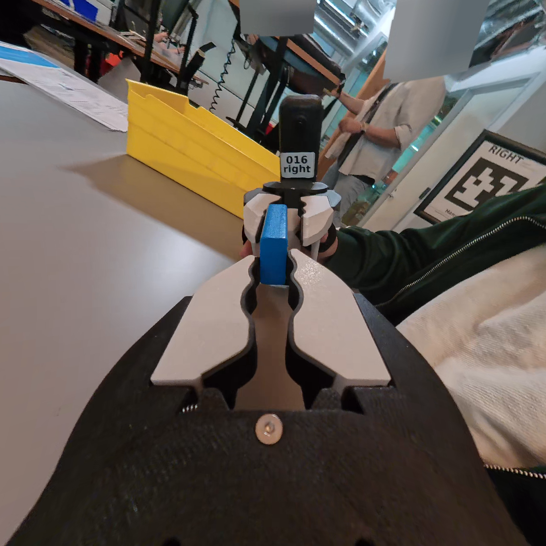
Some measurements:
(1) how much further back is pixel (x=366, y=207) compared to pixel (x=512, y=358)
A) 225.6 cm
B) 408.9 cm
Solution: B
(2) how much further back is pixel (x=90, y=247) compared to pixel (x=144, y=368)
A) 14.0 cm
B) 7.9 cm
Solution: A
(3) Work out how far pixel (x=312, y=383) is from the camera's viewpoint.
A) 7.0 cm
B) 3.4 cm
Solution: A
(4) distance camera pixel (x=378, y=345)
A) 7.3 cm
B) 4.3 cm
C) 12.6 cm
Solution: A
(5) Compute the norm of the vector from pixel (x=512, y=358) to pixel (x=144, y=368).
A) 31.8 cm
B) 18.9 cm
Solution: A
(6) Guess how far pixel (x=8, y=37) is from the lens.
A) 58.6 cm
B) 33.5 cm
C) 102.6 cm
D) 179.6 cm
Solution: D
